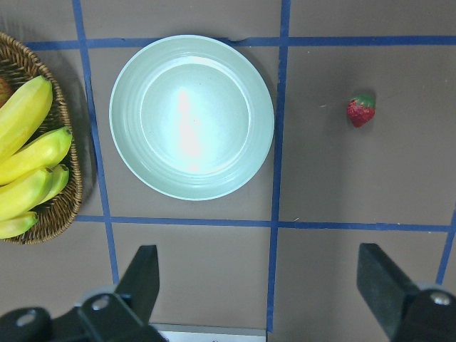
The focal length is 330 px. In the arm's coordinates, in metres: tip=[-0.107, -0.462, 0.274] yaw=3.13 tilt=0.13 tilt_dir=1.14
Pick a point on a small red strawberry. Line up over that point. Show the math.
Small red strawberry: pixel (361, 106)
Going straight down, the gripper lands at: (258, 133)
Gap right in the picture ≈ 0.115 m
Gap up in the picture ≈ 0.032 m
Picture right, in the arm's axes = (cos(yaw), sin(yaw)) = (cos(3.13), sin(3.13)) = (-1.000, 0.012)
Picture up, in the arm's axes = (-sin(yaw), cos(yaw)) = (-0.012, -1.000)
Move = gap right * picture right + gap up * picture up = 0.115 * (-1.000, 0.012) + 0.032 * (-0.012, -1.000) = (-0.115, -0.031) m
Target = tip + move = (-0.107, -0.462) + (-0.115, -0.031) = (-0.222, -0.493) m
Length of the move = sqrt((-0.115)^2 + (-0.031)^2) = 0.119 m
Lined up already (within 0.02 m)? 0.119 >= 0.02, so no
